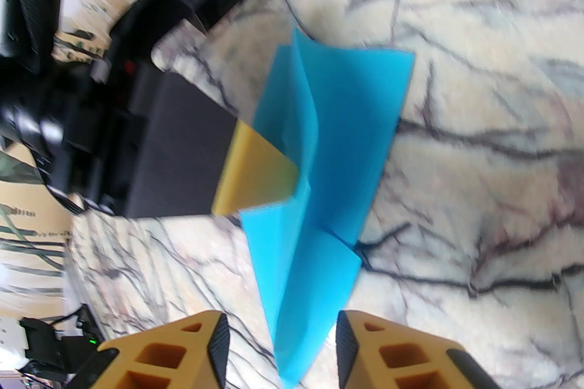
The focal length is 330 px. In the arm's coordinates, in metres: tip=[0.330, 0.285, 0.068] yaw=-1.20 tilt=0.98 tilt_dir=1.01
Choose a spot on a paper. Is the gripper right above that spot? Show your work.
Paper: pixel (328, 108)
Where the gripper would land: (386, 290)
Gap right in the image ≈ -0.027 m
Gap up in the image ≈ 0.094 m
Image right, in the arm's axes = (cos(yaw), sin(yaw)) = (cos(-1.20), sin(-1.20)) = (0.362, -0.932)
Image up, in the arm's axes = (-sin(yaw), cos(yaw)) = (0.932, 0.362)
Move = gap right · image right + gap up · image up = -0.027 · (0.362, -0.932) + 0.094 · (0.932, 0.362) = (0.078, 0.059) m
Target = tip + move = (0.330, 0.285) + (0.078, 0.059) = (0.408, 0.344) m
Length of the move = √(0.078² + 0.059²) = 0.098 m
Lined up (within 0.02 m)? 0.098 ≥ 0.02, so no
